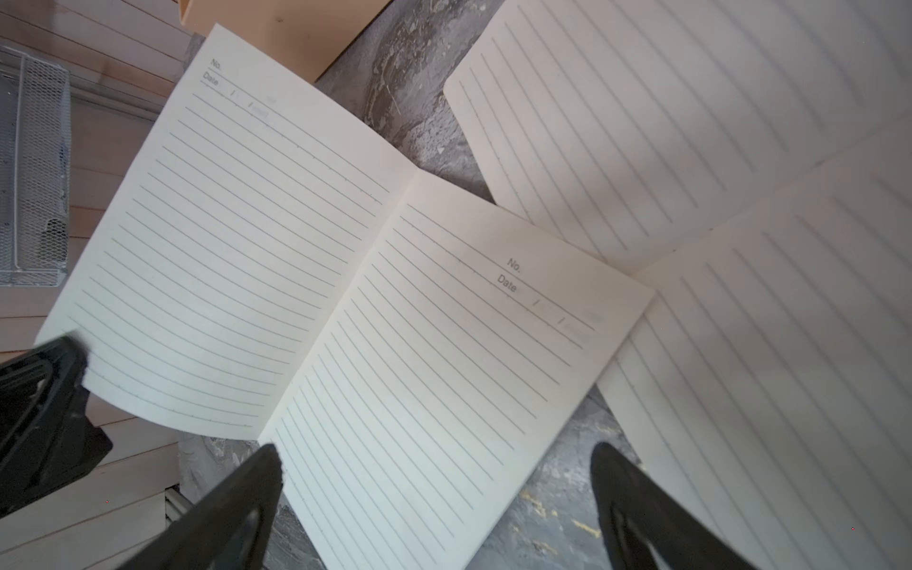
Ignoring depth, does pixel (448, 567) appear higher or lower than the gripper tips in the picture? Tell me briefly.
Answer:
Pixel (448, 567) is lower in the picture.
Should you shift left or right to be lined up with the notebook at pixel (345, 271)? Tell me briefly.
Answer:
From what I can see, left.
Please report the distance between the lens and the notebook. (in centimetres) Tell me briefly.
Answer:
About 21.9 centimetres.
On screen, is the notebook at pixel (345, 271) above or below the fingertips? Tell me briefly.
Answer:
In the 2D image, the notebook at pixel (345, 271) is above the fingertips.
